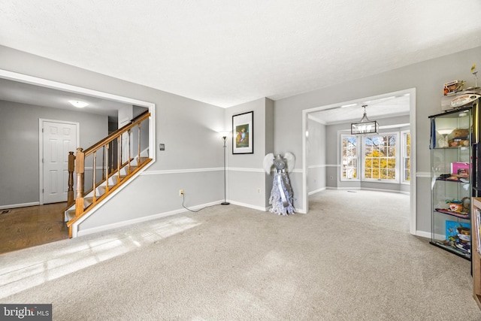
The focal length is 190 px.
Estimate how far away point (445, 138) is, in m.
2.418
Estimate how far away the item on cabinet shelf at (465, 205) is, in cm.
225.2
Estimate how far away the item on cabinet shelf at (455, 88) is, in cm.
229.7
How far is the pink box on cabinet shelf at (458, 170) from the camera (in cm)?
227.9
